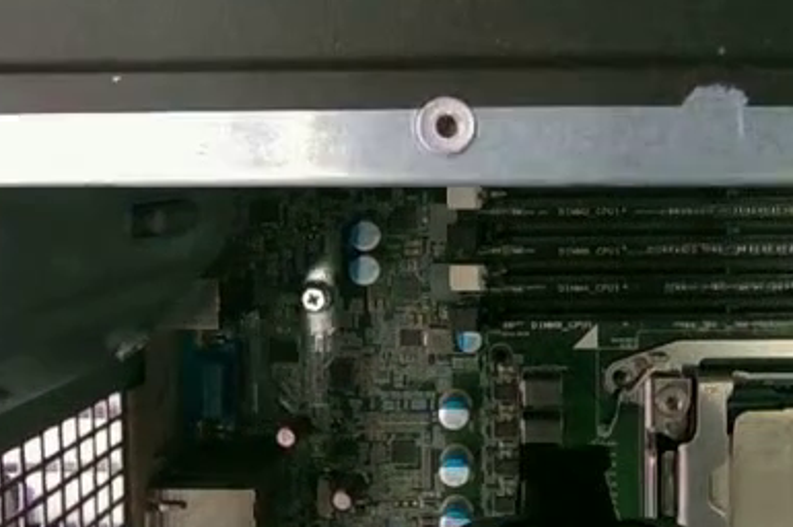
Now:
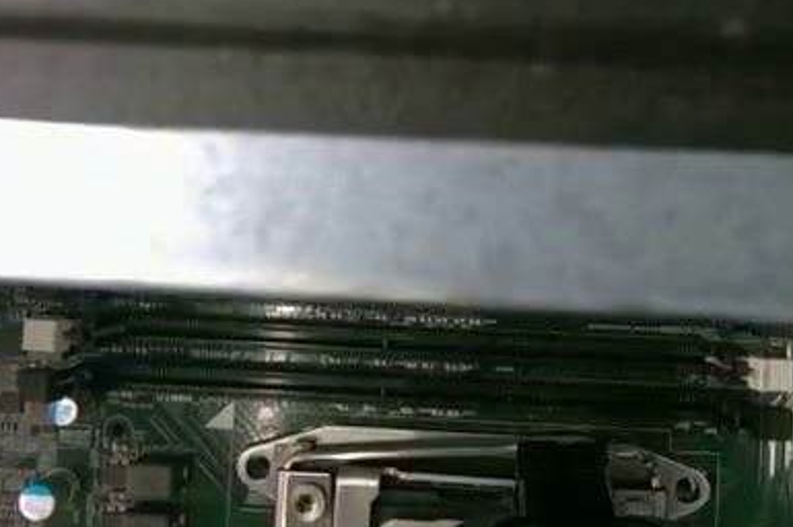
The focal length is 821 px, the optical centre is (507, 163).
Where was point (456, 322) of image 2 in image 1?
[778, 249]
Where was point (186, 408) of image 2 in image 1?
[557, 333]
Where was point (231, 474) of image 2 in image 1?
[598, 385]
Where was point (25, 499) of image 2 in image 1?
[444, 412]
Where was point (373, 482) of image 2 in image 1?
[728, 383]
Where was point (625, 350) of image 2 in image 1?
out of view
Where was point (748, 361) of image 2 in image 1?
out of view
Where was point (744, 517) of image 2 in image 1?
out of view
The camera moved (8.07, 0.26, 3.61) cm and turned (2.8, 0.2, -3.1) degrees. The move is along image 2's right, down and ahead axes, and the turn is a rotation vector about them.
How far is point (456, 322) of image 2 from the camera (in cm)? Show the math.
Match in image 1: (778, 249)
Lens distortion: small
Corrected for the turn = (778, 249) rotated by (-2.8, -0.2, 3.1) degrees = (770, 304)
Shift in x = 770 - 456 = 314 px
Pixels from centre = 770 - 507 = 263 px
Depth = (focal length * move right - pixels from centre * move ahead) / shift = (821 * 8.07 - 263 * 3.61) / 314 = (6625.47 - 949.43) / 314 = 5676.04 / 314 = 18.1 cm
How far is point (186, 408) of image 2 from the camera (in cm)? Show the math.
Match in image 1: (557, 333)
Lens distortion: small
Corrected for the turn = (557, 333) rotated by (-2.8, -0.2, 3.1) degrees = (544, 378)
Shift in x = 544 - 186 = 358 px
Pixels from centre = 544 - 507 = 37 px
Depth = (focal length * move right - pixels from centre * move ahead) / shift = (821 * 8.07 - 37 * 3.61) / 358 = (6625.47 - 133.57) / 358 = 6491.9 / 358 = 18.1 cm
